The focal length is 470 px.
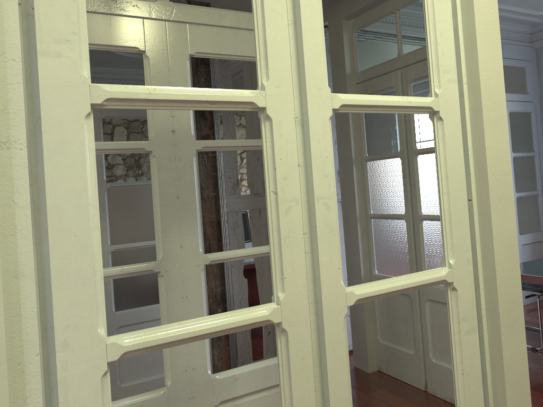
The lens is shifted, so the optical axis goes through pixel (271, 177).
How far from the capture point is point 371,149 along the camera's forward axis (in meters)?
3.49

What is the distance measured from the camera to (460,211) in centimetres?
122

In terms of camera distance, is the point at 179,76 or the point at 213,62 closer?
the point at 179,76

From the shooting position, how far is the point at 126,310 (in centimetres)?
310

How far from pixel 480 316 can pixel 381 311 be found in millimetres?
2351

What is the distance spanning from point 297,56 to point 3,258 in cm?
68

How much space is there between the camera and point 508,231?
4.08 feet

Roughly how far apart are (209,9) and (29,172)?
899mm

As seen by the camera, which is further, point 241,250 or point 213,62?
point 213,62

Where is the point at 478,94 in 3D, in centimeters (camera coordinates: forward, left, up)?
(123, -54, 22)

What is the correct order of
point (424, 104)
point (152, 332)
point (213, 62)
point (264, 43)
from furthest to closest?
point (213, 62), point (424, 104), point (264, 43), point (152, 332)

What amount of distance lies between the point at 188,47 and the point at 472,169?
1.11 meters

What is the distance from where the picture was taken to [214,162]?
345cm

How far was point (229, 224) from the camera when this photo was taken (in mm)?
3489

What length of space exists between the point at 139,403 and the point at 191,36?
1.34 m

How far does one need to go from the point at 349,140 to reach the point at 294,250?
8.80 ft

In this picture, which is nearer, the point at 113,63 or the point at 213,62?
the point at 113,63

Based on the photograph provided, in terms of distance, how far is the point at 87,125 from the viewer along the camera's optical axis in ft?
2.62

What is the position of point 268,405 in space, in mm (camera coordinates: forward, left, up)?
(1882, 14, -914)

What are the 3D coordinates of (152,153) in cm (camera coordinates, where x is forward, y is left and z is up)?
(170, 43, 9)

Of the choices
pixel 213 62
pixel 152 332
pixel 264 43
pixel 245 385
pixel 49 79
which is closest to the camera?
pixel 49 79

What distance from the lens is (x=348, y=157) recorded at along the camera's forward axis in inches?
141

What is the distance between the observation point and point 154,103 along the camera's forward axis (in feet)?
2.81
